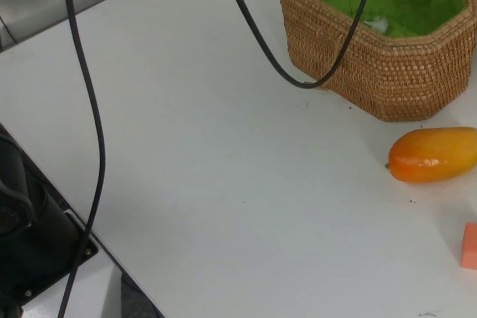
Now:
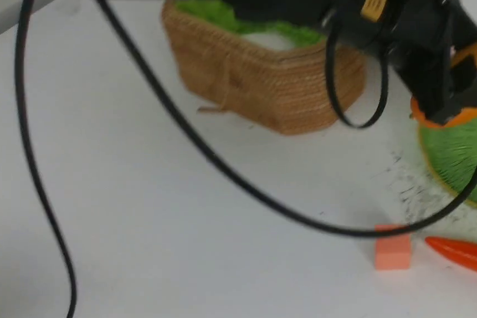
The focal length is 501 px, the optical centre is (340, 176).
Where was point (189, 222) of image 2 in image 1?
[281, 190]
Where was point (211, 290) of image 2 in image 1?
[295, 257]
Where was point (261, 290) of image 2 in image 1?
[342, 265]
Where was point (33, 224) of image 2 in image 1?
[139, 166]
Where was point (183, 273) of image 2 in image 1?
[270, 237]
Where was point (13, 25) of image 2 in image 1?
out of view
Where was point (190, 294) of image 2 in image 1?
[275, 257]
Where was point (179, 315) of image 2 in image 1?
[262, 275]
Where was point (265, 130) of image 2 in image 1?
[364, 113]
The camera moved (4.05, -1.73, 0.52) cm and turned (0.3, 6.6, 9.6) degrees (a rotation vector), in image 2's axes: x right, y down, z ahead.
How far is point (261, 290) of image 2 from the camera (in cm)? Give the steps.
Match in image 1: (342, 265)
Lens distortion: small
Without the rotation = (342, 265) rotated by (-0.3, -6.6, -9.6) degrees = (299, 271)
Disparity in x = 299 - 261 = 38 px
Pixels from centre = 299 - 340 = -41 px
Depth = (focal length * move right - pixels from centre * move ahead) / disparity = (501 * 4.05 - (-41) * 0.52) / 38 = (2029.05 - (-21.32)) / 38 = 2050.37 / 38 = 54.0 cm
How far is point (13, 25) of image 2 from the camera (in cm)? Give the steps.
Match in image 1: out of view, so can't triangulate
Depth ~ 90.3 cm
